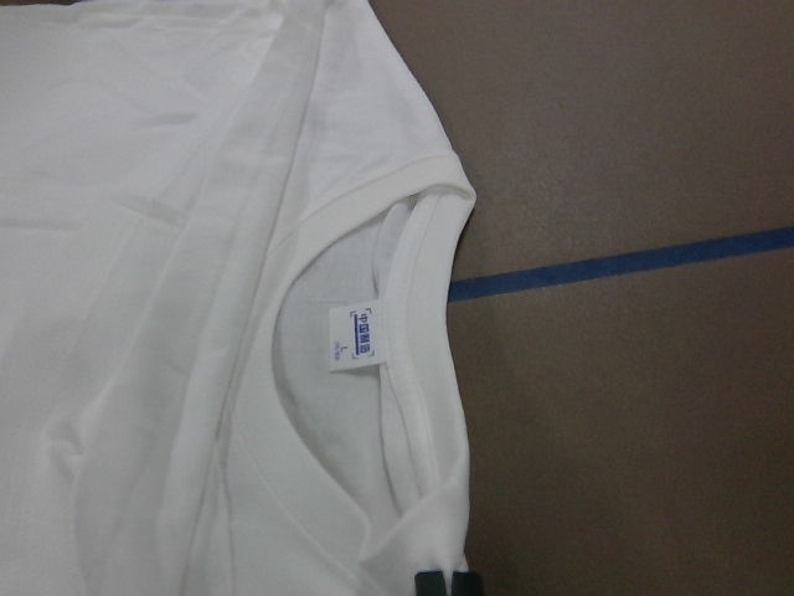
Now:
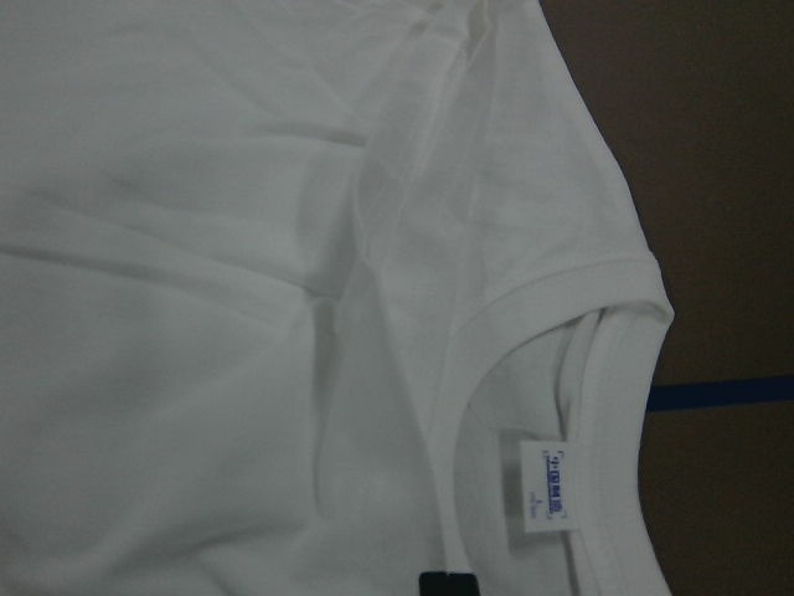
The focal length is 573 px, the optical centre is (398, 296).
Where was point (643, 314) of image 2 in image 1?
[446, 195]
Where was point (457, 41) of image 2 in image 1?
[296, 38]
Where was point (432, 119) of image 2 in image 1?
[273, 96]
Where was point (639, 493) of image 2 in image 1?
[445, 335]
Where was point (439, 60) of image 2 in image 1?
[281, 54]
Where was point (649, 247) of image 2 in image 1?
[456, 148]
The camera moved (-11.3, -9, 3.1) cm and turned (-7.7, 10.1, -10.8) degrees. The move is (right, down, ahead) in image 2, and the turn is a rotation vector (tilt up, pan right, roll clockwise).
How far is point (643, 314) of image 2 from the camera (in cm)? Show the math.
Same point in image 1: (446, 195)
Lens distortion: small
Corrected for the turn = (446, 195) rotated by (7.7, -10.1, 10.8) degrees = (371, 115)
Shift in x = 371 − 643 = -272 px
Pixels from centre = 371 − 398 = -27 px
Depth = (focal length × move right − pixels from centre × move ahead) ÷ shift = (573 × (-11.3) − (-27) × 3.1) ÷ (-272) = (-6474.9 − (-83.7)) ÷ (-272) = -6391.2 ÷ (-272) = 23.5 cm
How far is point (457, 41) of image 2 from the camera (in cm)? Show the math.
Same point in image 1: (296, 38)
Lens distortion: small
Corrected for the turn = (296, 38) rotated by (7.7, -10.1, 10.8) degrees = (241, -102)
Shift in x = 241 − 457 = -216 px
Pixels from centre = 241 − 398 = -157 px
Depth = (focal length × move right − pixels from centre × move ahead) ÷ shift = (573 × (-11.3) − (-157) × 3.1) ÷ (-216) = (-6474.9 − (-486.7)) ÷ (-216) = -5988.2 ÷ (-216) = 27.7 cm
